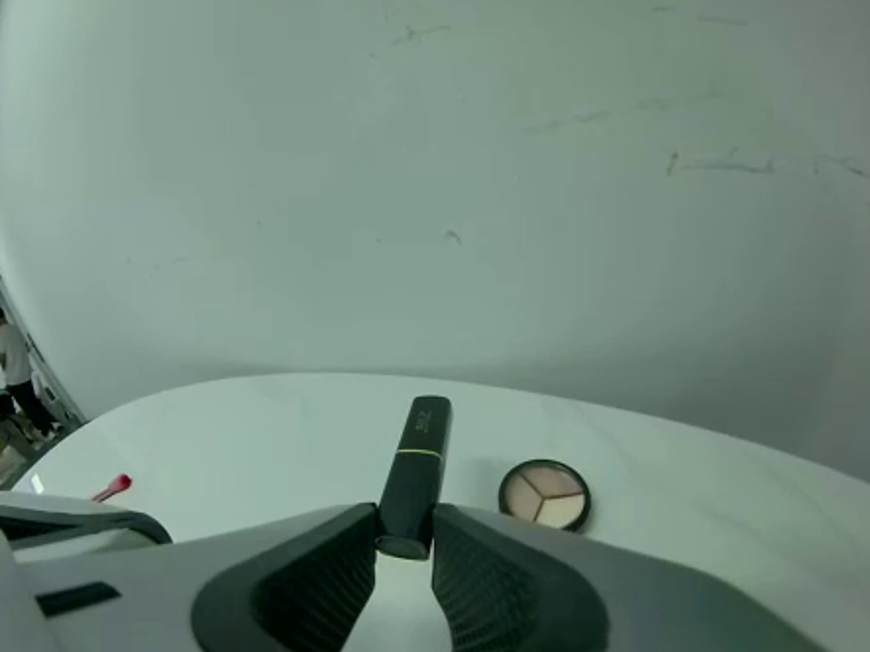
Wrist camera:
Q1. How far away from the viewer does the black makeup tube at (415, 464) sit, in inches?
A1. about 5 inches

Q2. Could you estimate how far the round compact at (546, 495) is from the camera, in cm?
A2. about 15 centimeters

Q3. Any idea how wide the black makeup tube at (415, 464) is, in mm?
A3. about 21 millimeters

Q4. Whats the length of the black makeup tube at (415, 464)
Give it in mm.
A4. about 69 millimeters

